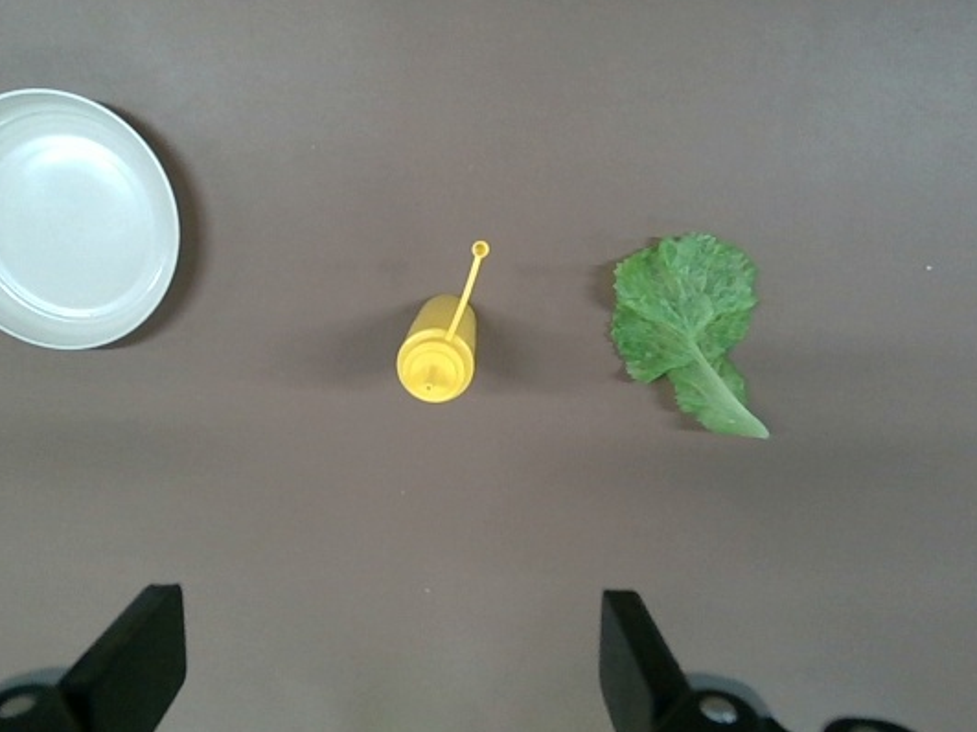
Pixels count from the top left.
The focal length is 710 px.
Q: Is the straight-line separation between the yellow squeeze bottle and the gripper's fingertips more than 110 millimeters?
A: Yes.
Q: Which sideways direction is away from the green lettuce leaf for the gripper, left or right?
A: left
